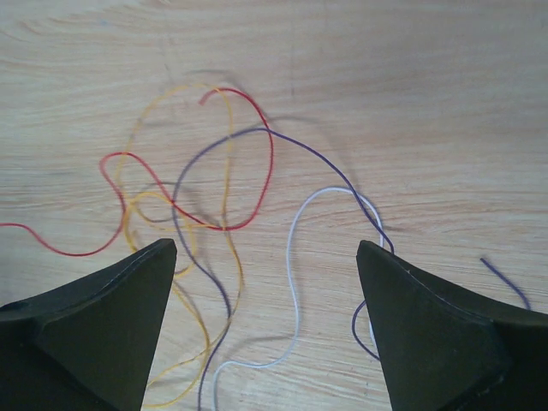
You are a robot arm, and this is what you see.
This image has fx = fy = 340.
Of the spot at pixel (463,170) and the spot at pixel (207,312), the one sitting further away is the spot at pixel (207,312).
In camera coordinates, the spot at pixel (201,60) has a depth of 10.4 inches.
The estimated depth of the spot at pixel (27,80) from the camera is 12.5 inches.
The spot at pixel (522,110) and the spot at pixel (27,80) sit about 16.1 inches from each other.
Along the camera's viewing axis, the spot at pixel (36,142) is 12.5 inches out.
The distance between the camera and the spot at pixel (522,110) comes out to 8.0 inches.
The distance between the lens and the spot at pixel (307,231) is 9.6 inches.
As the crow flies, the spot at pixel (307,231) to the spot at pixel (207,312) is 4.1 inches.
